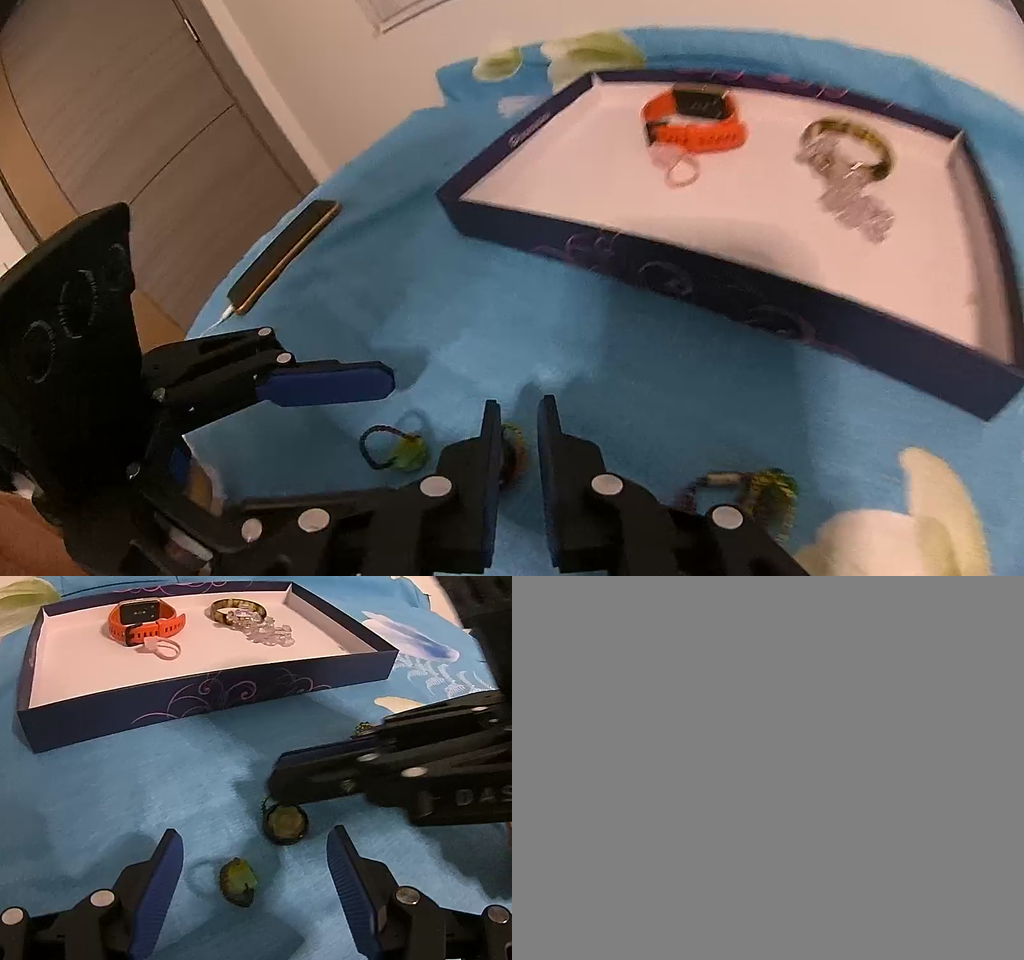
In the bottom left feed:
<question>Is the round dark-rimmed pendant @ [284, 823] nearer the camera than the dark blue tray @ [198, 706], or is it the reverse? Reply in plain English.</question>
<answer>The closer one is the round dark-rimmed pendant.</answer>
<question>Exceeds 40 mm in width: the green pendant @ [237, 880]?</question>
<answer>nope</answer>
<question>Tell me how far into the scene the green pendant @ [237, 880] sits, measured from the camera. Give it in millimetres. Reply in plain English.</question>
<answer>Its depth is about 126 mm.</answer>
